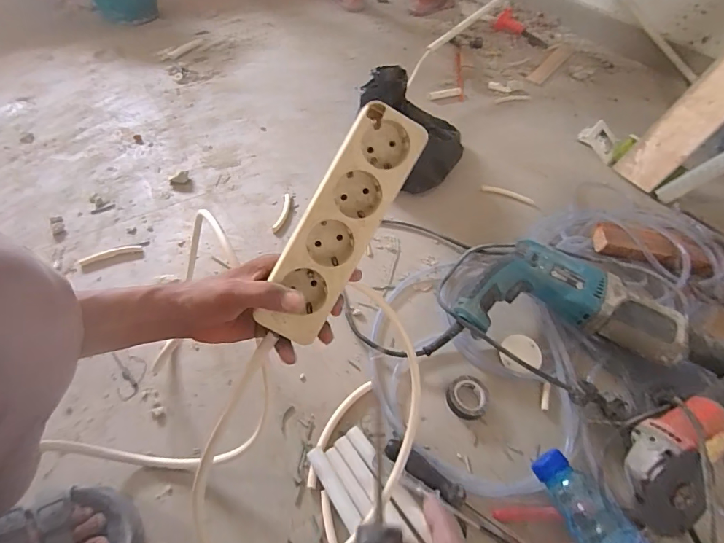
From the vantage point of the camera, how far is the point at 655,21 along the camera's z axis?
134.1 centimetres

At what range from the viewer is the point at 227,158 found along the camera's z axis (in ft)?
2.990

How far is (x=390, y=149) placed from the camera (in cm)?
34.8

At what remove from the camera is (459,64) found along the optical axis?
1263 mm

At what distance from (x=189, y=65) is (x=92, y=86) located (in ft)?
0.861

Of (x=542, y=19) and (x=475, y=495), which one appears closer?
(x=475, y=495)

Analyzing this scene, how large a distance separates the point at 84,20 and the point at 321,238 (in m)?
1.468

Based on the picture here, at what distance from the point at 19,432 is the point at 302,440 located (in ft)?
1.303

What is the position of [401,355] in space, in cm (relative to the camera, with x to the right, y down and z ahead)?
(5.7, 12.4, 66.0)

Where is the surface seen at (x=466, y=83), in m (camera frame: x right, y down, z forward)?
(0.300, -0.549, 1.216)

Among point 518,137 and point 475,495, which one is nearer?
point 475,495

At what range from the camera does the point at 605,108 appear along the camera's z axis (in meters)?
1.210

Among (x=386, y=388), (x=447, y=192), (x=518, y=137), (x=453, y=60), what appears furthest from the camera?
(x=453, y=60)

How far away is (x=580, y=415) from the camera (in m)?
0.632

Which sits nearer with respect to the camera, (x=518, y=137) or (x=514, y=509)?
(x=514, y=509)

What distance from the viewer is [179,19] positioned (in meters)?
1.357

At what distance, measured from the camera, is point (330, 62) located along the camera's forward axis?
122.7cm

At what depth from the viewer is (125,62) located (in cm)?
114.0

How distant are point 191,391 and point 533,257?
1.848 feet

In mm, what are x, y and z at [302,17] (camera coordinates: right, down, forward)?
(-207, -874, 1378)

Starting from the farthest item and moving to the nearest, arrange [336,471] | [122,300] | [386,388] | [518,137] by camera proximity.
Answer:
[518,137]
[386,388]
[336,471]
[122,300]

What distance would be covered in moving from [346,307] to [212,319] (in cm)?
37.2

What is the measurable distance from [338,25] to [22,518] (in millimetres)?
1476
